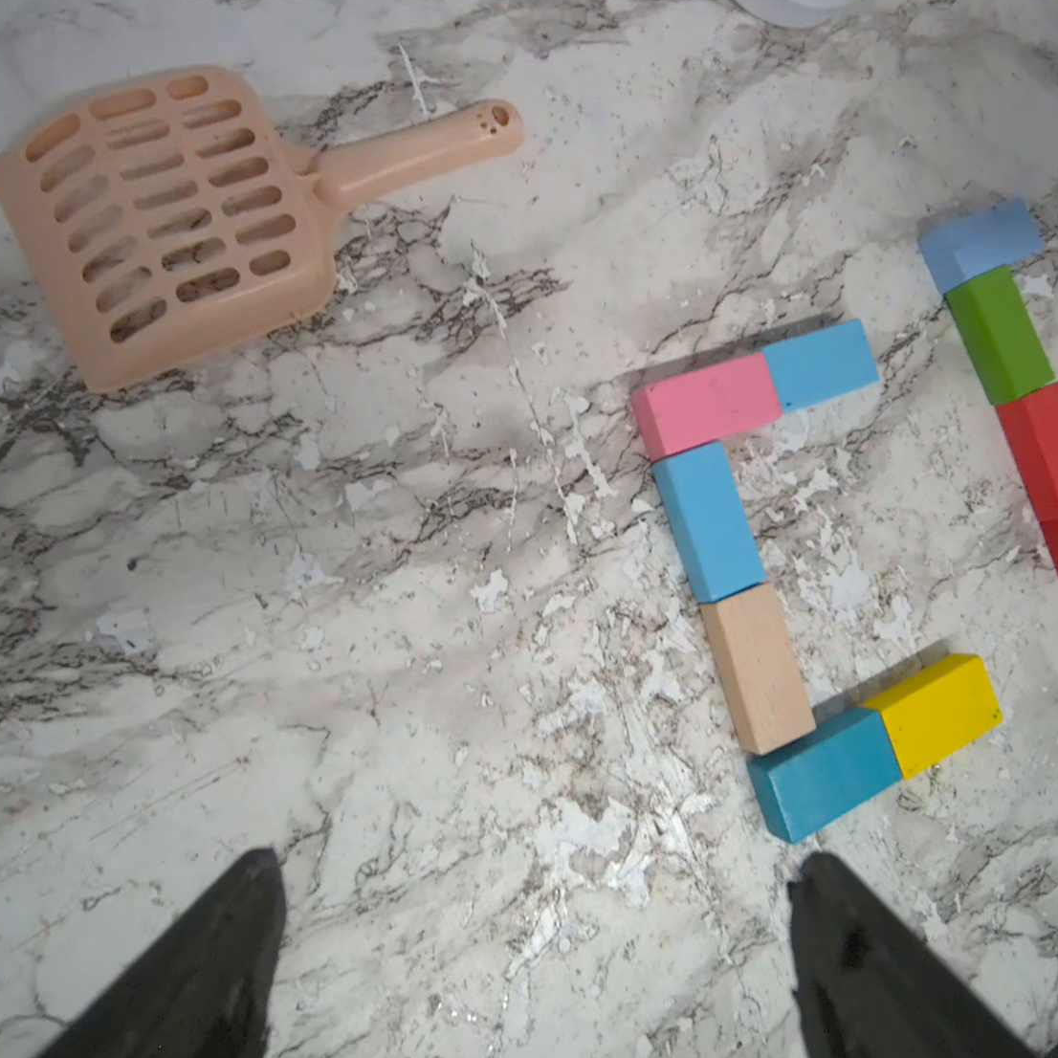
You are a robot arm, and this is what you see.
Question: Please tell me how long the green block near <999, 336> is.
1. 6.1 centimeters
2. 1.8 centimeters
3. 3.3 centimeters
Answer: 1

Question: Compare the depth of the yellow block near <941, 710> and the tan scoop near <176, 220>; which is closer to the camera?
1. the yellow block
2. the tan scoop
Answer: 2

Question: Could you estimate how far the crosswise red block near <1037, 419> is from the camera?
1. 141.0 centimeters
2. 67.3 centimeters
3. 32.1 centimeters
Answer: 3

